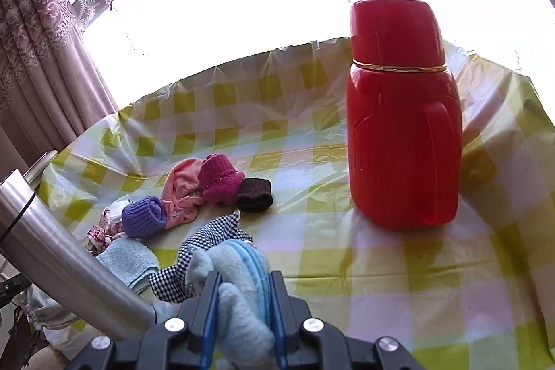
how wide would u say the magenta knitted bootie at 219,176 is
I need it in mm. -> It's about 62 millimeters across.
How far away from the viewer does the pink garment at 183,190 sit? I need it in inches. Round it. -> Maybe 15 inches.
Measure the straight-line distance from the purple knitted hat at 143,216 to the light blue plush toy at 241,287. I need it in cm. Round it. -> It's about 28 centimeters.
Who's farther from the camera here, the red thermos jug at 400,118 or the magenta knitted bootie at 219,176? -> The farther one is the magenta knitted bootie.
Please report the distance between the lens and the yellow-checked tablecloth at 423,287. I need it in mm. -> 178 millimeters from the camera.
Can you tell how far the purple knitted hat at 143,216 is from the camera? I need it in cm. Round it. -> Approximately 33 centimeters.
